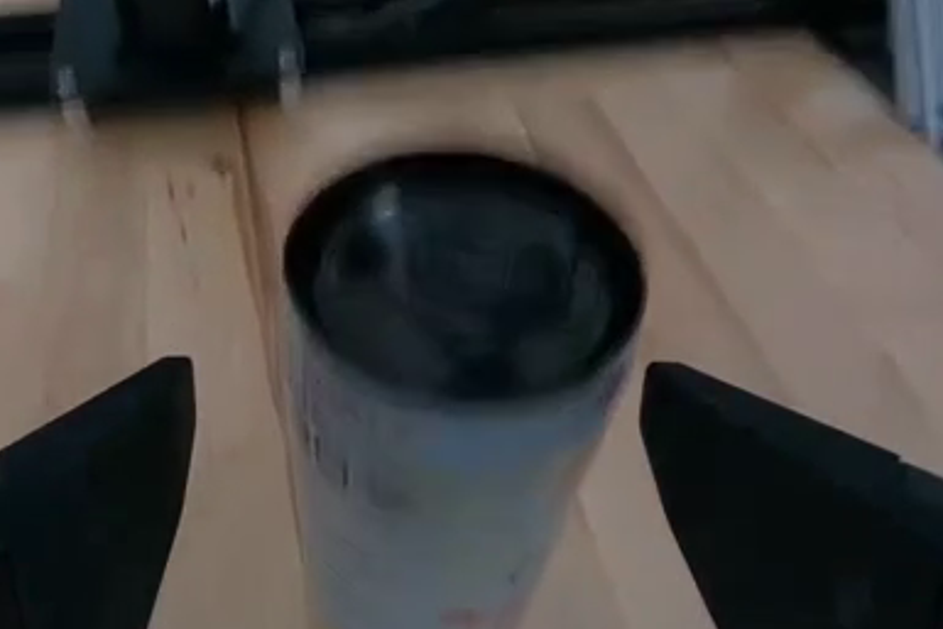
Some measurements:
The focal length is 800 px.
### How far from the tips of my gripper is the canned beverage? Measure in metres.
0.006 m

